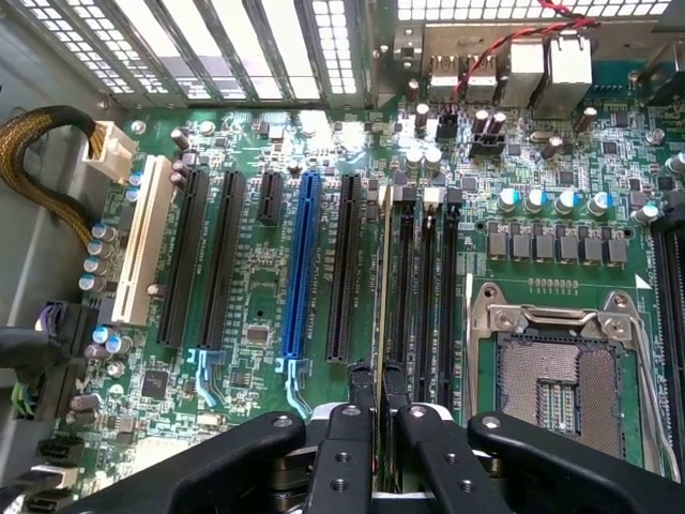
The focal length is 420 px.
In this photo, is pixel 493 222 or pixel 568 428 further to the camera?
pixel 493 222

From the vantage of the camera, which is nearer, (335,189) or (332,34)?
(332,34)

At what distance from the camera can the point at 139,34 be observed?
18.7cm

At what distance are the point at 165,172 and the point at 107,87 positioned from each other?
60mm

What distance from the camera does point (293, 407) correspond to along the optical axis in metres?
0.191

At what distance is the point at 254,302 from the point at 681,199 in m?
0.203

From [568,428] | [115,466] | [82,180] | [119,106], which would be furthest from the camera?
[119,106]

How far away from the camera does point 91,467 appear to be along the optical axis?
19.6cm

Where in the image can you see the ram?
[383,267]

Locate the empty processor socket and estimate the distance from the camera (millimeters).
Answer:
(558, 375), 179 millimeters

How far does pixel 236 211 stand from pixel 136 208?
0.049 m

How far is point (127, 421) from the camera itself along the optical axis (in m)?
0.198

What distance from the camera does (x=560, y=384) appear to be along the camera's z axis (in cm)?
17.9

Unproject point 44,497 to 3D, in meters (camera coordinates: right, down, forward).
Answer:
(-0.133, 0.105, 0.186)

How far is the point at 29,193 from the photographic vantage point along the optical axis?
7.29 inches

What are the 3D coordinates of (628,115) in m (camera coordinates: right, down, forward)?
(0.143, -0.073, 0.207)

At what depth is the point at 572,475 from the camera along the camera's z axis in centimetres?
8.3

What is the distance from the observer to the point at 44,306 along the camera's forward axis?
20.2cm

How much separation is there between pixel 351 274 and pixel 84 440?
0.494ft
